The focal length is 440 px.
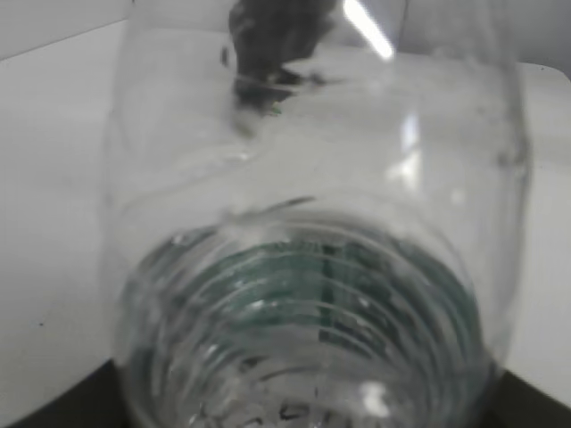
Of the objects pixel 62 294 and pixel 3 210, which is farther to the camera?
pixel 3 210

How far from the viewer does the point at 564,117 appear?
375 millimetres

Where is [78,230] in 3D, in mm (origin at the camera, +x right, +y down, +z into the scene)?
(-103, 15, 220)

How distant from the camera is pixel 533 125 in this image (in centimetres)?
35.7

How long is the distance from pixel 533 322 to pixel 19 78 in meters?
0.425

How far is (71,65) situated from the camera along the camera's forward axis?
0.423m

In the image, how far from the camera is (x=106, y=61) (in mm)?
438

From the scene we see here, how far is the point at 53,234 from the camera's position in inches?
8.54

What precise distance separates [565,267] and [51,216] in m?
0.258

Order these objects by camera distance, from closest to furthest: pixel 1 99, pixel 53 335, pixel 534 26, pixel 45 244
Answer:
pixel 53 335
pixel 45 244
pixel 1 99
pixel 534 26

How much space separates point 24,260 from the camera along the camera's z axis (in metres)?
0.201

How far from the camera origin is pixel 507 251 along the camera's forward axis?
0.228 meters

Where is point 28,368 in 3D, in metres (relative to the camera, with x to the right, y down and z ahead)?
(-0.090, 0.060, 0.156)

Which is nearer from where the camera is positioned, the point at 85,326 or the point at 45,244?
the point at 85,326

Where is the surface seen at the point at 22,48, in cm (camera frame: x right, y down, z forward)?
(-27.8, -16.0, 46.8)

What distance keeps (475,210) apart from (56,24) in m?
0.499

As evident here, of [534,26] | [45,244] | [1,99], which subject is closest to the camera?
[45,244]

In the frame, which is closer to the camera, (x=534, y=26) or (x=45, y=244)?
(x=45, y=244)

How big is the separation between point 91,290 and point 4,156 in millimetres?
144

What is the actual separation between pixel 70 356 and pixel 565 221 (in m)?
0.253

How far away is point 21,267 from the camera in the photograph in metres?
0.197

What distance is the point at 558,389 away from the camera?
0.160 m
